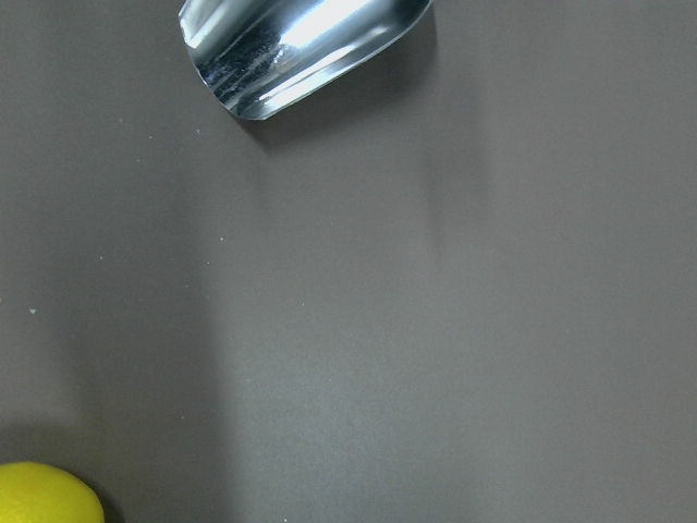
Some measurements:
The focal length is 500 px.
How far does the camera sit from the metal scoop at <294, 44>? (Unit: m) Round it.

0.27 m

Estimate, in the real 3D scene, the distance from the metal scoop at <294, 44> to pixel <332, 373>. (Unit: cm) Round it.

19 cm

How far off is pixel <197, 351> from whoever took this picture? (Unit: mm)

303 mm

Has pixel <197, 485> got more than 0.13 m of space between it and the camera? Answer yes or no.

yes

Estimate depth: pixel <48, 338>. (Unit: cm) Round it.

30 cm

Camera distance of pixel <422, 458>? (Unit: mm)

317 mm

